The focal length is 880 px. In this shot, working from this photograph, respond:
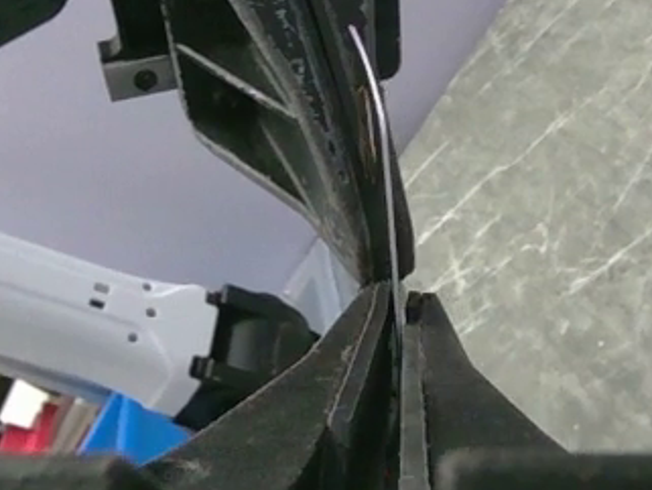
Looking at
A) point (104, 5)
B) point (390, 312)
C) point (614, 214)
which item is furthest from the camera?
point (104, 5)

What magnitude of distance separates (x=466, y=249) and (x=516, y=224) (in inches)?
2.21

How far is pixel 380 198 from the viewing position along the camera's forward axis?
172 millimetres

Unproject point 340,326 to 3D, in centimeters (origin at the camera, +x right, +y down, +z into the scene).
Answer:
(0.2, 1.1, 12.4)

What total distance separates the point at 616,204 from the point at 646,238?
0.040 m

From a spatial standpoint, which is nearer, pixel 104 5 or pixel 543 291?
pixel 543 291

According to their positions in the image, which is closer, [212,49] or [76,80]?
[212,49]

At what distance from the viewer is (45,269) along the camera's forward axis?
1.661ft

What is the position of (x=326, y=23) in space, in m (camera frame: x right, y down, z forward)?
(0.000, -0.045, 0.177)

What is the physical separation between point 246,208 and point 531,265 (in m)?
0.365

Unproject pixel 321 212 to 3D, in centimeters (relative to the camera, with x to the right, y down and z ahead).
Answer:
(0.0, -0.7, 18.8)

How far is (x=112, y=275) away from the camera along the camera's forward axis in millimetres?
527

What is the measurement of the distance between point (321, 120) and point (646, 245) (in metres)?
0.320

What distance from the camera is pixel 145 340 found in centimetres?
51.1

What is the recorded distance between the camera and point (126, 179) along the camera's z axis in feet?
2.650

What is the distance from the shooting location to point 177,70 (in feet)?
0.715

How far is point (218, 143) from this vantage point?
8.63 inches

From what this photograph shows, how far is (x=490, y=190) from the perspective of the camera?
61.0cm

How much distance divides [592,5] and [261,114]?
1.444 feet

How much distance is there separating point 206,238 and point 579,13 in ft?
1.363

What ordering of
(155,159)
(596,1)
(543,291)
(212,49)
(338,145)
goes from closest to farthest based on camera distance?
(338,145) → (212,49) → (543,291) → (596,1) → (155,159)

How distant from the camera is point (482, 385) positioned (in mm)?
99

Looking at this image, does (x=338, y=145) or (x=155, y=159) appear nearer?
(x=338, y=145)
